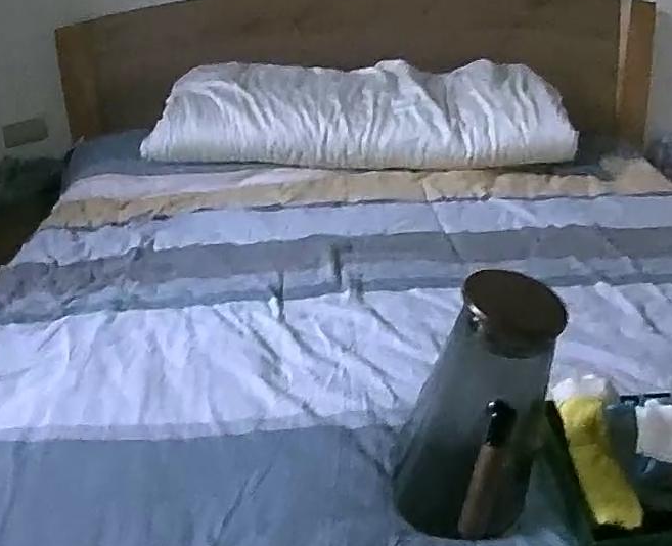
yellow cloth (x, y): (603, 470)
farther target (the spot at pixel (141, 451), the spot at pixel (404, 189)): The spot at pixel (404, 189)
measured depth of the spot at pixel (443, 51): 186.4 cm
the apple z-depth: No apple visible
